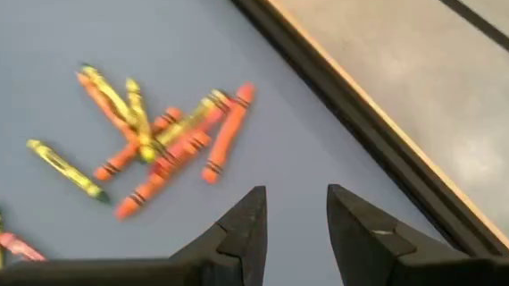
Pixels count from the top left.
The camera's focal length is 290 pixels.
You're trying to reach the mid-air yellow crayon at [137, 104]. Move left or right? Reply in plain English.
To reach the mid-air yellow crayon at [137, 104], the hand has to go left.
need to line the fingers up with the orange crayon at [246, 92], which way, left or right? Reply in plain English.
Aligning the TCP with the orange crayon at [246, 92] requires a shift to the left.
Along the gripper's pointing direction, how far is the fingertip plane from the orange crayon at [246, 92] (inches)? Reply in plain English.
For the fingertips to be even with the orange crayon at [246, 92], the arm must advance 6.4 in.
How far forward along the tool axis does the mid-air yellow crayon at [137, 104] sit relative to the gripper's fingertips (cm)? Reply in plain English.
Moving straight along its axis, the tool tip reaches the level of the mid-air yellow crayon at [137, 104] after 15.2 cm.
